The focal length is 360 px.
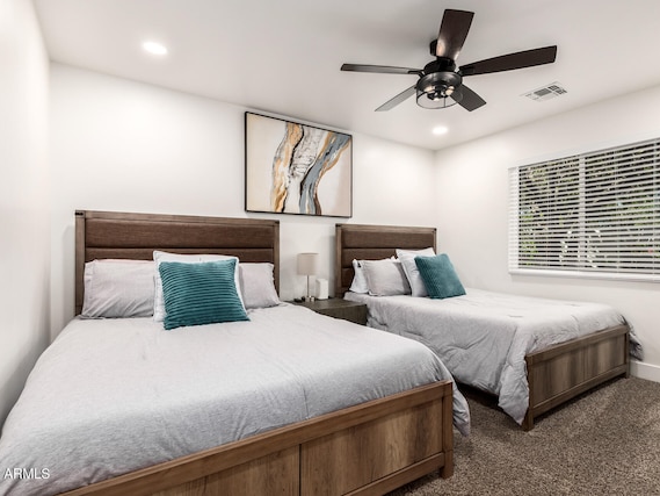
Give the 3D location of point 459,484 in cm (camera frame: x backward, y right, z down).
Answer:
(-170, 63, 114)

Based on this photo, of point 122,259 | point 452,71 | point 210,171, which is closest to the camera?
point 452,71

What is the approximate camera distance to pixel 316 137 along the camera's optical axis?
3.87 m

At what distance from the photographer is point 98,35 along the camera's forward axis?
2.37m

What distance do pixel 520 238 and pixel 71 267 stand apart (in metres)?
4.30

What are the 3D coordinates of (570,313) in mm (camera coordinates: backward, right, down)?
(-2687, 1844, 498)

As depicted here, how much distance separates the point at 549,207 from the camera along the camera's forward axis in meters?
3.73

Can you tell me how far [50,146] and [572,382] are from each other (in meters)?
4.20

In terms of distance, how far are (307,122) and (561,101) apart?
2476 millimetres

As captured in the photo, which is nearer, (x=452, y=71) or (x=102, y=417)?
(x=102, y=417)

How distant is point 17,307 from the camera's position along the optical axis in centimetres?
170

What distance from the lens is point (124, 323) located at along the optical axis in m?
2.25

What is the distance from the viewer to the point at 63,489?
973mm

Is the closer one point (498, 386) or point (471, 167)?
point (498, 386)

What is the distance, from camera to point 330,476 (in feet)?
4.64

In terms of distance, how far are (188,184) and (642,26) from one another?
11.3 feet

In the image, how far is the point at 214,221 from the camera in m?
3.21

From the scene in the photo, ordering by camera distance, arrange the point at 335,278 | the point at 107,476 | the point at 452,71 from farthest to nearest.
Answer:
1. the point at 335,278
2. the point at 452,71
3. the point at 107,476

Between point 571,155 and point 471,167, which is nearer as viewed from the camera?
point 571,155

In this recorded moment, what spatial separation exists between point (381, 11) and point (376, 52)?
0.45 meters

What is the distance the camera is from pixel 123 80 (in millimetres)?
2960

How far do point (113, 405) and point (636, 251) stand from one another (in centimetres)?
391

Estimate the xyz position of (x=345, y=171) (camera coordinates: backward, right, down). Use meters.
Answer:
(-4.06, 0.18, -0.87)
